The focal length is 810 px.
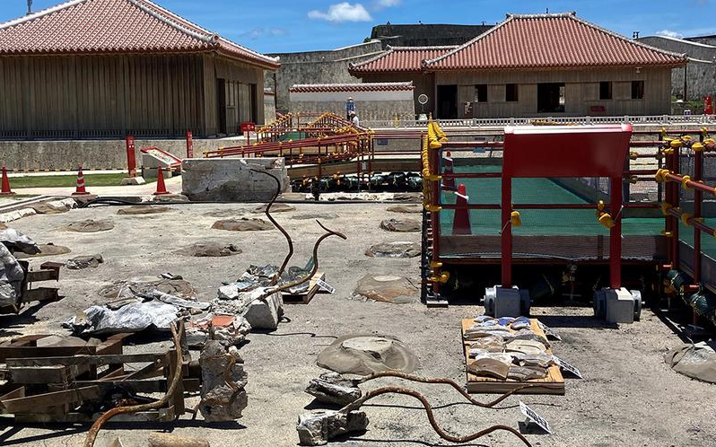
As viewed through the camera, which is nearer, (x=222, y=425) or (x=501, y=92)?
(x=222, y=425)

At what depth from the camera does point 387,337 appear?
24.3 ft

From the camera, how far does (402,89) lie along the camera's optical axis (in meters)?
34.6

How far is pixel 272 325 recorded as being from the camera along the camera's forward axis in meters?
7.76

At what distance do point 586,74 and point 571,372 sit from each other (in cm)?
3291

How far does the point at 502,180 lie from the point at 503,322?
1.67 metres

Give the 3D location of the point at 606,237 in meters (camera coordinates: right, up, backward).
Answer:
(2.62, -0.15, -8.53)

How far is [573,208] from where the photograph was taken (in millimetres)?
8699

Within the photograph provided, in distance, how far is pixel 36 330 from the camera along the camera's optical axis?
781 centimetres

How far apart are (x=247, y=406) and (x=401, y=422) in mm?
1077

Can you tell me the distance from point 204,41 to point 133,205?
34.8 ft

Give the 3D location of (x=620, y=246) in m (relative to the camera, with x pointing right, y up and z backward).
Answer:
(2.64, -0.23, -8.17)

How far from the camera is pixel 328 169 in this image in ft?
67.3

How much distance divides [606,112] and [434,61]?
26.8 feet

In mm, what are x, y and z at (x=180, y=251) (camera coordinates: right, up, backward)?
(-2630, -419, -12032)

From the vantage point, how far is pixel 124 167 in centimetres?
2751

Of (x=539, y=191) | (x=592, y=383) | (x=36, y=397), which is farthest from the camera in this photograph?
(x=539, y=191)

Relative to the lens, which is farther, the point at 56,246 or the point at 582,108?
the point at 582,108

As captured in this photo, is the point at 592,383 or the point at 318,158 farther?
the point at 318,158

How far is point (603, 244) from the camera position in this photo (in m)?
8.52

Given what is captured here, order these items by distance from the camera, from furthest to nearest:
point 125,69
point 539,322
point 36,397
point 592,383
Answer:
point 125,69
point 539,322
point 592,383
point 36,397

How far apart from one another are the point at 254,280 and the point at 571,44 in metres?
32.0

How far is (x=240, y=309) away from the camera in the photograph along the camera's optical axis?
8080 mm
